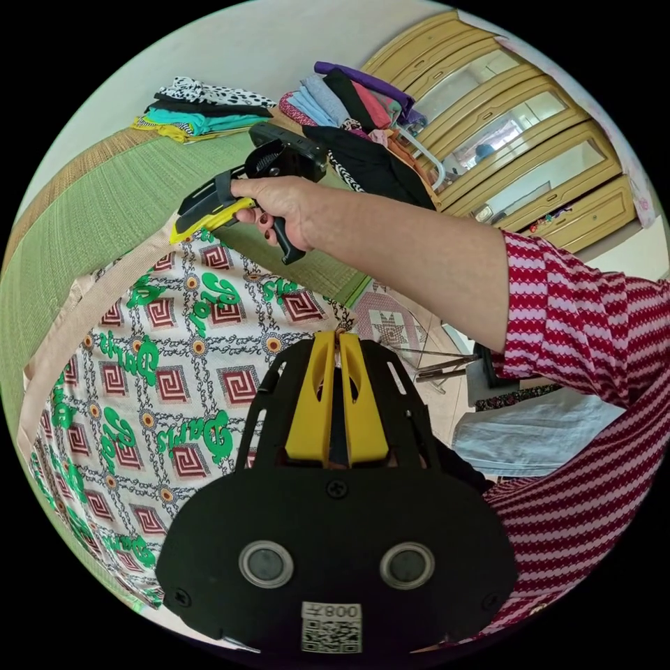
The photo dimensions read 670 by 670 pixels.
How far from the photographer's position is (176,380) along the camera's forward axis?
0.21 m

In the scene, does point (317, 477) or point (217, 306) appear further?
point (217, 306)

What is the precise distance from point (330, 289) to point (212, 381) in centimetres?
29.6

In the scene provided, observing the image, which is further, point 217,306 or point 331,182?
point 331,182

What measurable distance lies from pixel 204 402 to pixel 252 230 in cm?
36.1

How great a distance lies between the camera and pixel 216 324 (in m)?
0.25

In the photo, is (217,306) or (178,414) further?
(217,306)

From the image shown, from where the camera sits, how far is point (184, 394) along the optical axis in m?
0.21

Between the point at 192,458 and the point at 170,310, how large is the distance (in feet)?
0.70

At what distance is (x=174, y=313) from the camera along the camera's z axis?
0.742ft

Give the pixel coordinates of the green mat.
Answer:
(91, 202)

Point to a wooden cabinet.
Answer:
(530,153)

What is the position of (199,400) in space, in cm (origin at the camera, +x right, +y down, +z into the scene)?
(-19.6, 8.3, 22.3)

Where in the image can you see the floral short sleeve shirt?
(160, 370)

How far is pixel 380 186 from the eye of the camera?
0.76m

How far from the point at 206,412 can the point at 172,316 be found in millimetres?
150

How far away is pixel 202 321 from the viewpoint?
0.807 feet

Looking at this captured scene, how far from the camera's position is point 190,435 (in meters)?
0.20

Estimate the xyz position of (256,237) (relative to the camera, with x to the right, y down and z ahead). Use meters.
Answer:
(-0.180, -0.224, 0.367)

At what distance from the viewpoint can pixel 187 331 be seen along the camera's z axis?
233 mm
